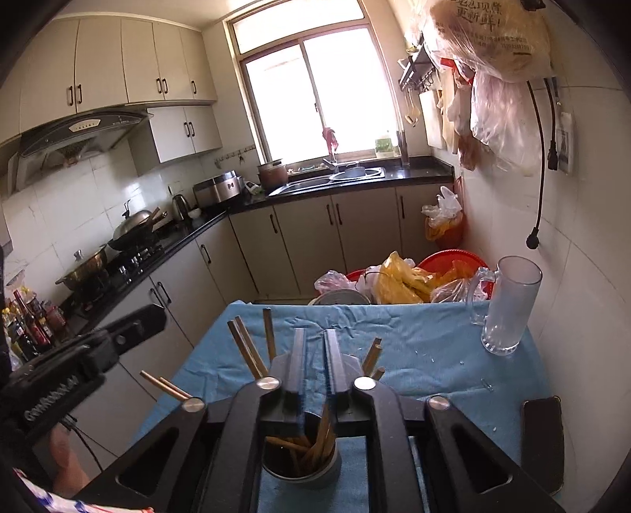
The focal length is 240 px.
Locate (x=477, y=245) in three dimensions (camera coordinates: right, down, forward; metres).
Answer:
(0.709, -0.115, 0.853)

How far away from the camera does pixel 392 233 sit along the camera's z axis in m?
1.34

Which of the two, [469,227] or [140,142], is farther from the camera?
[140,142]

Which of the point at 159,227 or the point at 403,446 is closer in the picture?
the point at 403,446

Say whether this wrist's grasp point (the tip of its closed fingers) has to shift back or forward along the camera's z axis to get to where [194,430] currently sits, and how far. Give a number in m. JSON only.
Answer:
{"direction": "back", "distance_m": 0.078}

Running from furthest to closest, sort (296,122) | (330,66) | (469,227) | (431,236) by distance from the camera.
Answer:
1. (296,122)
2. (330,66)
3. (431,236)
4. (469,227)

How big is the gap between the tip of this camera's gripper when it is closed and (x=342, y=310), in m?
0.39

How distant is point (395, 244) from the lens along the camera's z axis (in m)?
1.37

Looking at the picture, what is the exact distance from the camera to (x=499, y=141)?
13.72 inches

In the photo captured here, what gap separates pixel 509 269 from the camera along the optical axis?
0.27 meters

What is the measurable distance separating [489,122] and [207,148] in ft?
6.34

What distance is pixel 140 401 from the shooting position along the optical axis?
2.613ft

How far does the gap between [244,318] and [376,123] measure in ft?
5.61

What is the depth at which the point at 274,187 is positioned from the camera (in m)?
1.73

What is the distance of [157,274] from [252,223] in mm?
729

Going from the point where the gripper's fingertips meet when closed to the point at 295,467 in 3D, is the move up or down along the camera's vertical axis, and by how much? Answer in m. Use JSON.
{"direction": "down", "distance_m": 0.166}

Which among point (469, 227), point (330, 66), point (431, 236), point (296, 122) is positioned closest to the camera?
point (469, 227)

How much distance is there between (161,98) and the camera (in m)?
1.04

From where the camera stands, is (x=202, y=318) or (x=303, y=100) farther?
(x=303, y=100)

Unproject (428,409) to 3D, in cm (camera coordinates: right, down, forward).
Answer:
(3.7, 4.3, 6.1)

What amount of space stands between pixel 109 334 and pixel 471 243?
1208mm

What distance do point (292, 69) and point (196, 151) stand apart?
1022mm

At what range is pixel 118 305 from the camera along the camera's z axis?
784 millimetres

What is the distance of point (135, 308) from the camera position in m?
0.87

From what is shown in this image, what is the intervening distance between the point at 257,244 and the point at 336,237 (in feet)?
1.82

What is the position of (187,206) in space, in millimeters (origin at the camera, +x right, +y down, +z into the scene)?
(-953, -507, 1640)

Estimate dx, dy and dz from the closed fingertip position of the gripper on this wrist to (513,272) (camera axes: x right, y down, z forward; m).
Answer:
(0.293, -0.036, 0.133)
